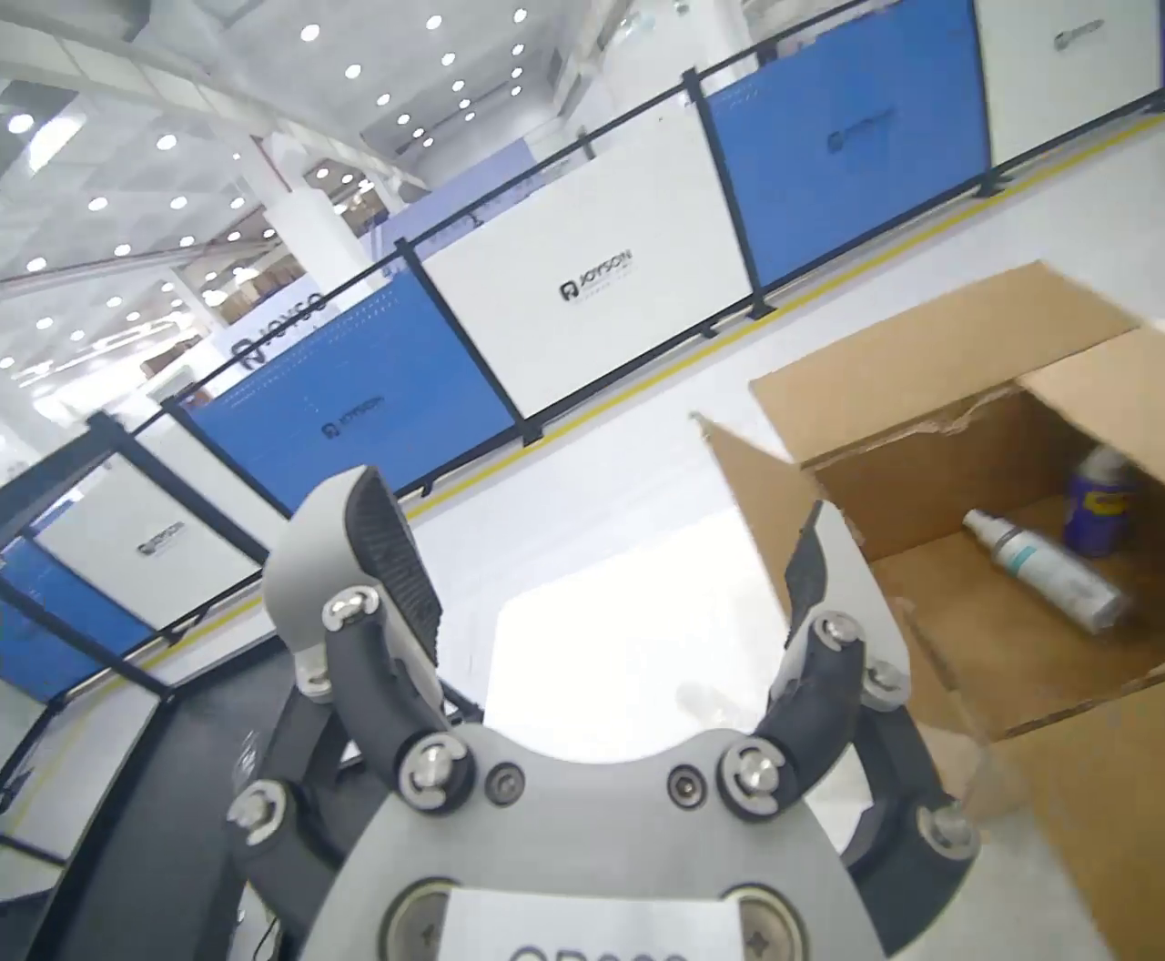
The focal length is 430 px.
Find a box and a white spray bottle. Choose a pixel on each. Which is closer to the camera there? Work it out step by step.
Box: pixel (909, 382), depth ≈ 37.3 cm
White spray bottle: pixel (1044, 569), depth ≈ 32.8 cm
Comparison: 32.8 < 37.3
Answer: white spray bottle
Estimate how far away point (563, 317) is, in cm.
227.4
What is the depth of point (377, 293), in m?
2.057
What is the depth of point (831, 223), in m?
2.272
